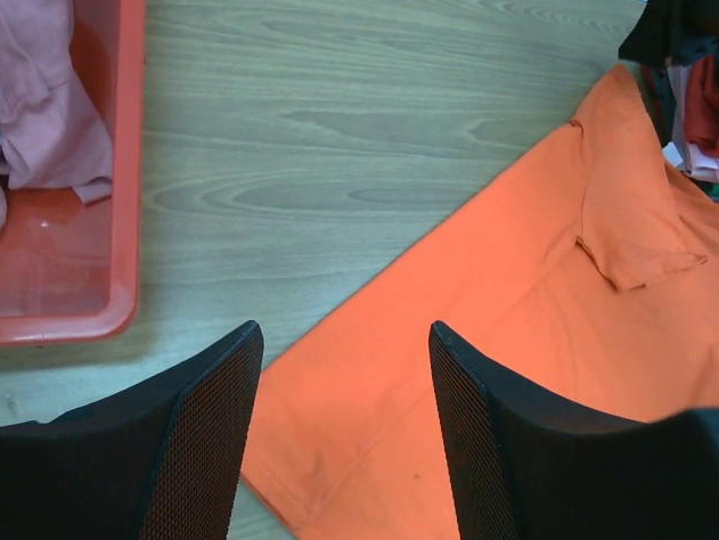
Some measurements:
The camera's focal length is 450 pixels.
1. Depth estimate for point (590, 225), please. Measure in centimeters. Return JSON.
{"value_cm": 46}
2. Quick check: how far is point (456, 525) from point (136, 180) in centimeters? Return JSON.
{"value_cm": 32}
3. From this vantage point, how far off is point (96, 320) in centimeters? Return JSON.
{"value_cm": 22}
